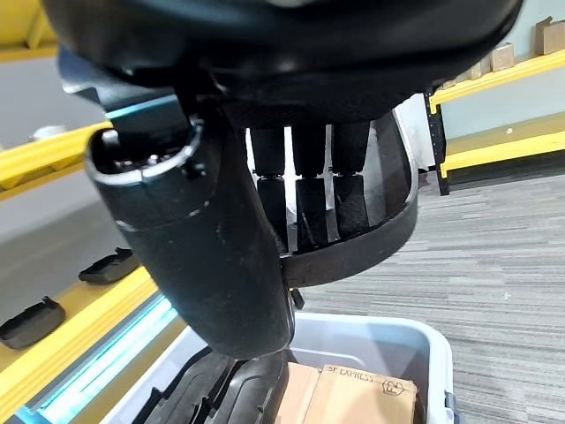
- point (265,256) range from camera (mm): 71
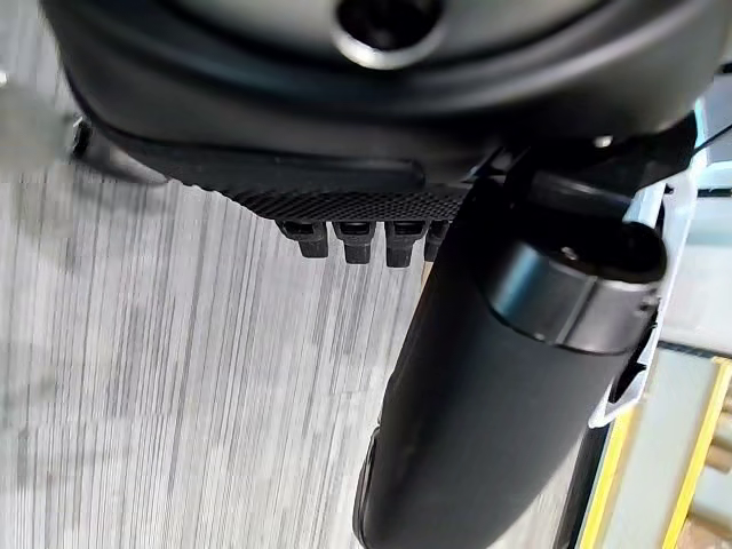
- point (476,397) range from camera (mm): 61
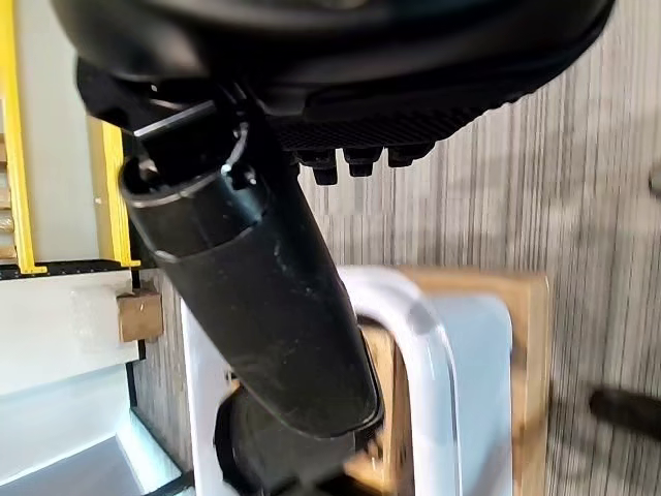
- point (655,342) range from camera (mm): 494
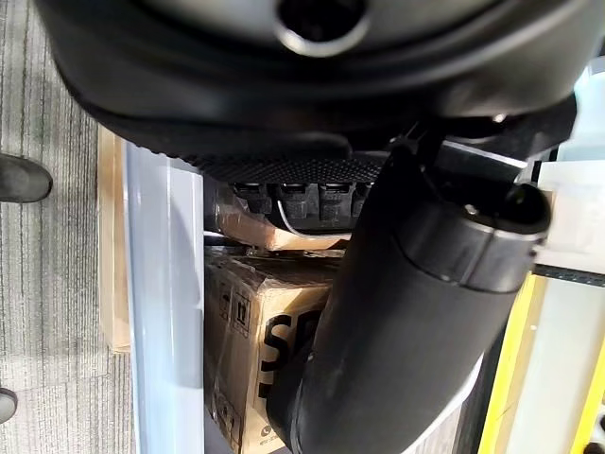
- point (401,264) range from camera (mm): 61
